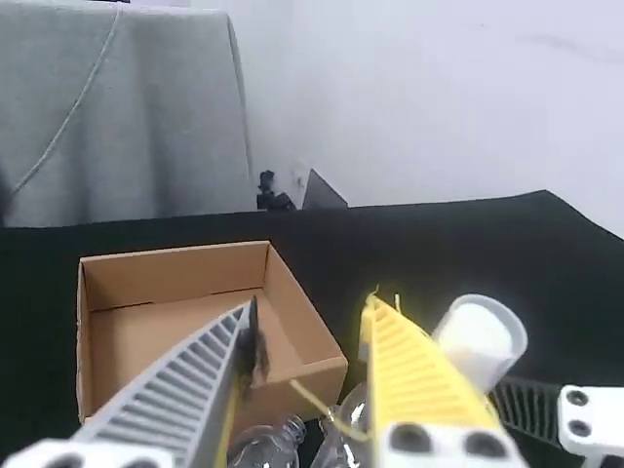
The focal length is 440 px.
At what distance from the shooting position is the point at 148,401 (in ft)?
0.28

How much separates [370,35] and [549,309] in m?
0.92

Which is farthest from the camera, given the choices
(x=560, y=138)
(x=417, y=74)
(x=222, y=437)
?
(x=417, y=74)

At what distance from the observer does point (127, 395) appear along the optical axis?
8.7 cm

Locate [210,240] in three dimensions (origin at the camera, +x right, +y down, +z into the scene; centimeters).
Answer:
(-10.1, 1.3, 48.6)

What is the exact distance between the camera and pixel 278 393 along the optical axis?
0.902 feet

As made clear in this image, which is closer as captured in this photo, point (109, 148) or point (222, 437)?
point (222, 437)

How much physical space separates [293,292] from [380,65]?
920mm

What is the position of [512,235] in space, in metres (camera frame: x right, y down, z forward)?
(0.280, 0.009, 0.593)

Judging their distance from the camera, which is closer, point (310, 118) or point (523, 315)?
point (523, 315)

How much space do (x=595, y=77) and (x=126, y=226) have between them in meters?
0.69

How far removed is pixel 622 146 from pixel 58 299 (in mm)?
744

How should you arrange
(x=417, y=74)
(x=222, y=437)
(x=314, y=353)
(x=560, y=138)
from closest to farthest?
1. (x=222, y=437)
2. (x=314, y=353)
3. (x=560, y=138)
4. (x=417, y=74)

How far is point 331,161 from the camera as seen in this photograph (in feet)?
4.73

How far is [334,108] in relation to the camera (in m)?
1.37

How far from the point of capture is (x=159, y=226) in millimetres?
498

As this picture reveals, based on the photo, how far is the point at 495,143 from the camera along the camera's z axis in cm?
84.4

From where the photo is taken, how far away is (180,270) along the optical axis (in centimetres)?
37.8

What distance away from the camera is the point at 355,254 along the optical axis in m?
0.50

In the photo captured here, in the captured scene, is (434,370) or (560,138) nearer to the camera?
(434,370)

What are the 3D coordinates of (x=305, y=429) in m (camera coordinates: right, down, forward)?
(0.002, 0.135, 0.299)

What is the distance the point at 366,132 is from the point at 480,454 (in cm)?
120.9

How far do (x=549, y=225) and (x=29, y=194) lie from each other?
0.70 meters
